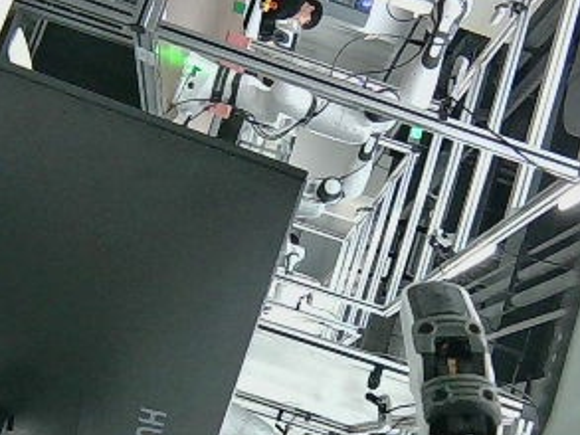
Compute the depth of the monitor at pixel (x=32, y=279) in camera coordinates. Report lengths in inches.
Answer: Approximately 22.3 in.
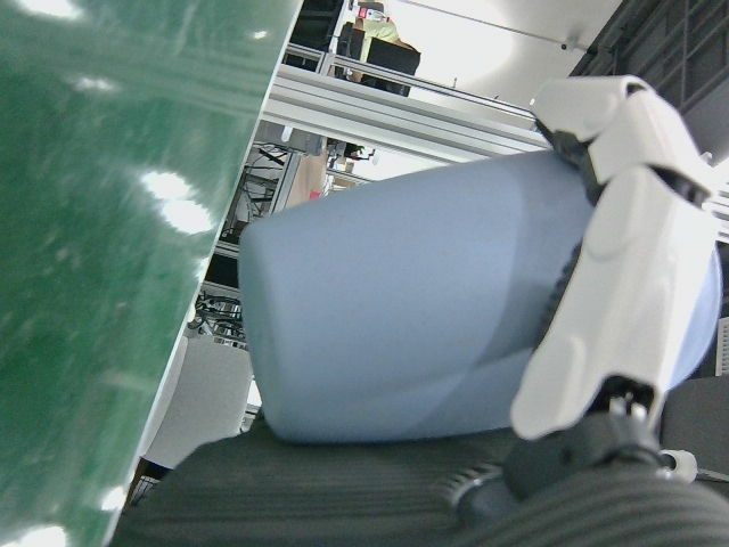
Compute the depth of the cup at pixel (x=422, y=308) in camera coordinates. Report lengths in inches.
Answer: Approximately 4.3 in.
